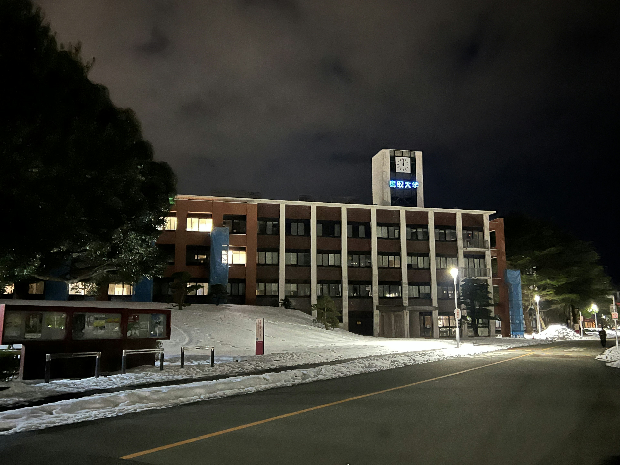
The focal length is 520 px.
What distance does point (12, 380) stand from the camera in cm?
1402

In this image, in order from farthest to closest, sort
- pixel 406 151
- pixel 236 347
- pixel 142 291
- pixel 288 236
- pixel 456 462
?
pixel 406 151
pixel 288 236
pixel 142 291
pixel 236 347
pixel 456 462

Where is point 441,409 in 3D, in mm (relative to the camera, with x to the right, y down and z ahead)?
(2597, 3500, 10250)

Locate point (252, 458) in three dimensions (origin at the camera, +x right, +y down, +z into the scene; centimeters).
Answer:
(-73, 287, 655)

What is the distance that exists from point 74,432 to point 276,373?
797 cm

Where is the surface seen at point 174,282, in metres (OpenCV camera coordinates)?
(-11.36, 4.15, 43.25)

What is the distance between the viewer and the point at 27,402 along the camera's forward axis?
11312 millimetres

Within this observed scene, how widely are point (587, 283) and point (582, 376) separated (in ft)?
218

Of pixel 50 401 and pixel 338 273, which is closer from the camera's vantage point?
pixel 50 401

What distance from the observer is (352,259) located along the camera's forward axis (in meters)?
57.7

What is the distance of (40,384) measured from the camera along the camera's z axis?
46.0 feet

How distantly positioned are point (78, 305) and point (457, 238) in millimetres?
45960

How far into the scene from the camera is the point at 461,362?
22.6m

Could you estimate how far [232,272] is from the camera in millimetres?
52781

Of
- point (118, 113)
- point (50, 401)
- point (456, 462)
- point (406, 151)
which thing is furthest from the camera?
point (406, 151)

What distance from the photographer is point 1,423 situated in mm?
8727

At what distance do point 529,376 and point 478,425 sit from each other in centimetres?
937

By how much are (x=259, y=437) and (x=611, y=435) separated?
17.5 ft

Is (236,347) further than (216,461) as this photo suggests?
Yes

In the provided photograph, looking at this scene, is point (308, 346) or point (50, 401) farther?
point (308, 346)

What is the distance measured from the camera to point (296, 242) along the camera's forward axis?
184 feet

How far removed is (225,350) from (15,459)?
2167 cm

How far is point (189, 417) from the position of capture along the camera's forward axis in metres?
9.42
